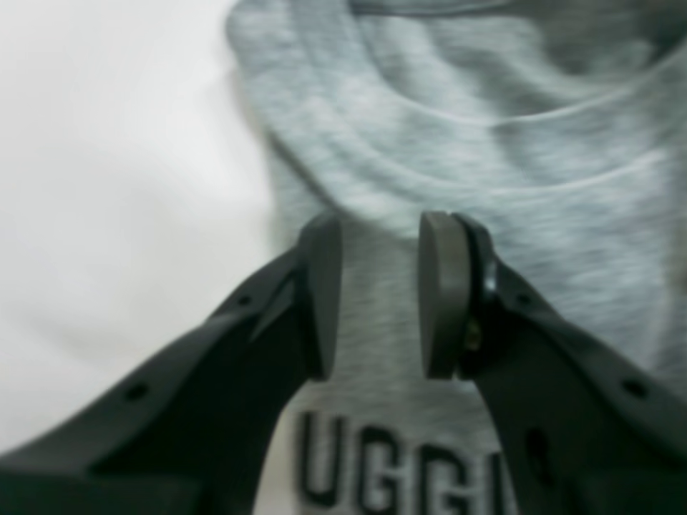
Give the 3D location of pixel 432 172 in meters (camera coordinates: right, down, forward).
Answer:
(0.040, -0.038, 0.172)

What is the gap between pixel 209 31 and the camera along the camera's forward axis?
0.212 meters

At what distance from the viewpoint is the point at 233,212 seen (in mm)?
213

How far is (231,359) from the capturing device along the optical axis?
0.074 metres

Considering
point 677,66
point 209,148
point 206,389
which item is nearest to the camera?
point 206,389

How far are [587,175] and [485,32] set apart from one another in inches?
2.99

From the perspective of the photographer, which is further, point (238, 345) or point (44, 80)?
point (44, 80)

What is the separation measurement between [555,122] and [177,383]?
16.5 centimetres

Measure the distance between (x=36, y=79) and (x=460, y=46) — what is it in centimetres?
25.9

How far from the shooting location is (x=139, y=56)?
0.230 metres

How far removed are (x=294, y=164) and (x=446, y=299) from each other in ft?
0.417

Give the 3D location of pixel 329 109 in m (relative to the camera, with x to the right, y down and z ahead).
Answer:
(-0.006, -0.069, 0.184)

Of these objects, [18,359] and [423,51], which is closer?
[423,51]

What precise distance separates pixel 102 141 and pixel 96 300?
0.093m

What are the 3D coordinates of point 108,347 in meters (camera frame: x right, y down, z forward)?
(-0.139, 0.054, 0.249)

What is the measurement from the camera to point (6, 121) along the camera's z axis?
27.5 centimetres

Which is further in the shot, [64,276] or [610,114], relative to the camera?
[64,276]

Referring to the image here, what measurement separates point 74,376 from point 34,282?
65 mm

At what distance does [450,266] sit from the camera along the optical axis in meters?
0.087

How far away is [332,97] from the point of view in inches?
7.25

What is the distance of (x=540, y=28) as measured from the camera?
0.157 meters

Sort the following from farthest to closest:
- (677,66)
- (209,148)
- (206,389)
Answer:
(209,148) > (677,66) > (206,389)

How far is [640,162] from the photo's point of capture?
0.142 m
